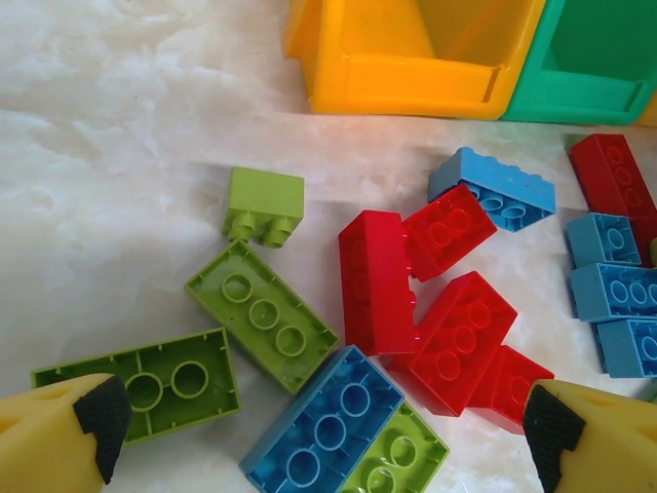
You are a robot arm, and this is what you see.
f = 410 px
If a robot mixed up left and right and fetched what it thought was the left one of the blue lego at column 516, row 199 and the long blue brick at column 628, row 341 in this image, which would it bring, the long blue brick at column 628, row 341 or the blue lego at column 516, row 199?
Answer: the long blue brick
If the long blue brick at column 628, row 341 were moved halfway toward the blue lego at column 516, row 199, would it then be right of the blue lego at column 516, row 199 in the camera's view?
Answer: yes
Which image half, right or left, should the arm drop a lid in so it shares a side with the part of the orange container at column 477, row 35?
Answer: right
Which vertical edge of the picture, left or right, is furthest from the orange container at column 477, row 35?
Answer: left
